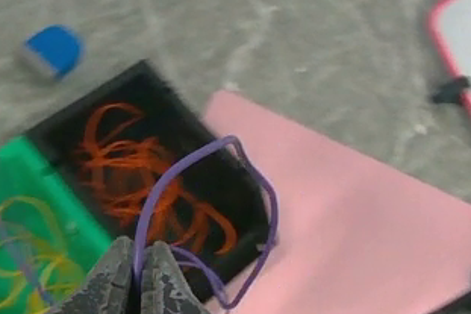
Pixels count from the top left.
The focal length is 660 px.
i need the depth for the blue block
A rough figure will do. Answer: ~23 inches.
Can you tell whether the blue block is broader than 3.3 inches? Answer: No.
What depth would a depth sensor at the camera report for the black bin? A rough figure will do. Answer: ~22 inches.
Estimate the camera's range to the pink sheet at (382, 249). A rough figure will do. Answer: ~23 inches.
